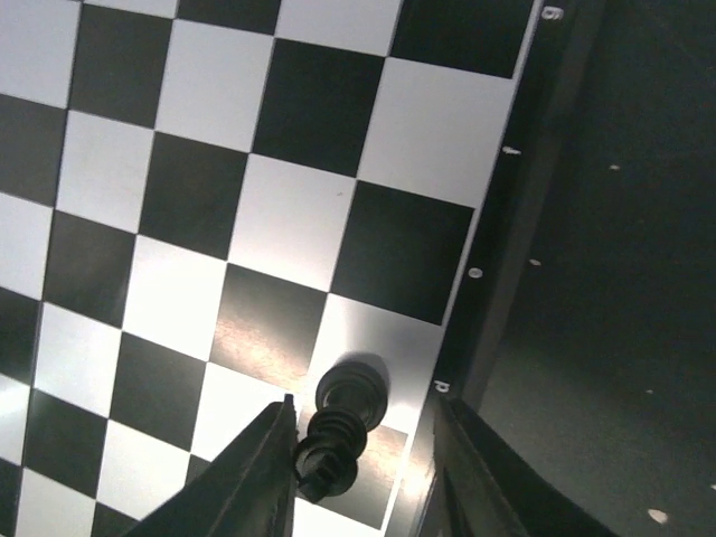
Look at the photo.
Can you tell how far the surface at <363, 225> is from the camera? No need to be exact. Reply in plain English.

It's 12 cm away.

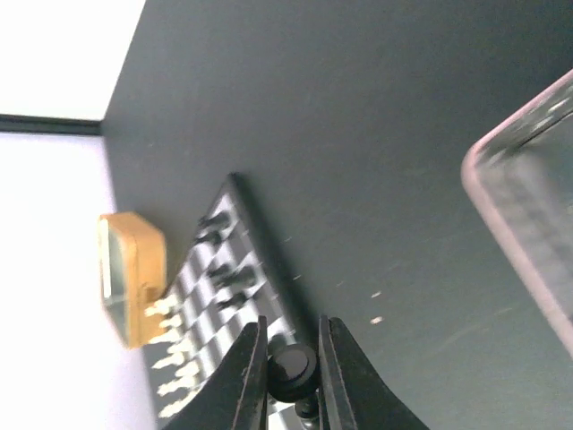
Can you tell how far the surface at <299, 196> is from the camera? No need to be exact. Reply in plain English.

It's 28 cm away.

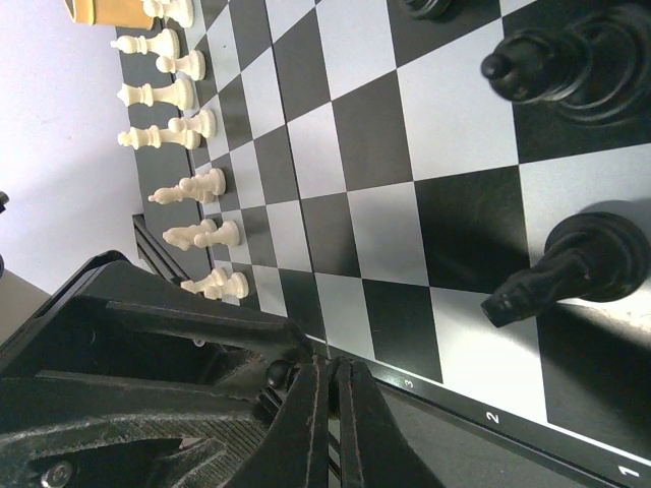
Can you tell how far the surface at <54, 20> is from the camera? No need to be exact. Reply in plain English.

It's 47 cm away.

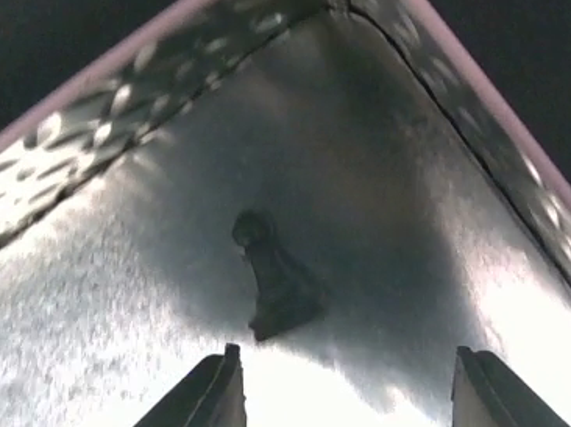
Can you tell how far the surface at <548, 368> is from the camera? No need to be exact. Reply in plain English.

It's 12 cm away.

